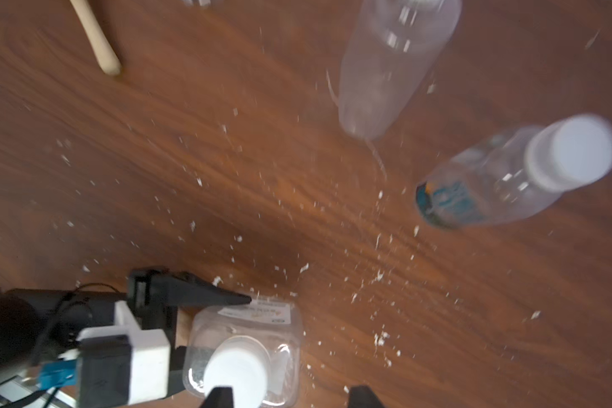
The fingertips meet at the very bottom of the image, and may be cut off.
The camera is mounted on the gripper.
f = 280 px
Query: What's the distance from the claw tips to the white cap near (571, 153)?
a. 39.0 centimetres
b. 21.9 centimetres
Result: b
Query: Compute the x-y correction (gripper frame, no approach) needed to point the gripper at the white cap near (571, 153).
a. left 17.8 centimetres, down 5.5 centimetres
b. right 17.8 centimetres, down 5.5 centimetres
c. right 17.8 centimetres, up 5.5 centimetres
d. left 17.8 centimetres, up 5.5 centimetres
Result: c
